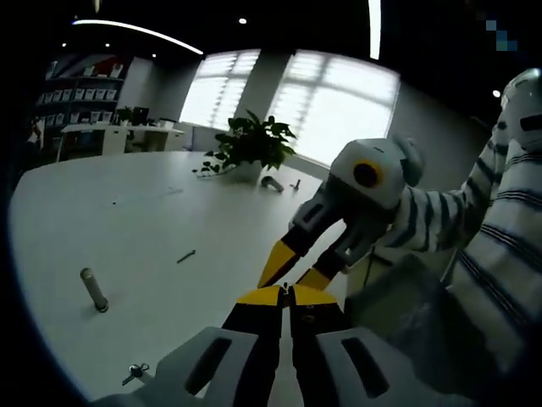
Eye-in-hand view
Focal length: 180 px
the surface at (199,174) depth value: 75.1 cm
the surface at (157,259) distance to camera: 25.0 cm
the surface at (303,80) → the surface at (207,62) length: 254.0 cm
the surface at (207,62) depth from viewpoint: 281.4 cm
the surface at (419,111) depth value: 166.5 cm
Euclidean distance the surface at (157,259) to the surface at (419,111): 289.6 cm
closer to camera (the surface at (166,171) vs the surface at (303,80)): the surface at (166,171)
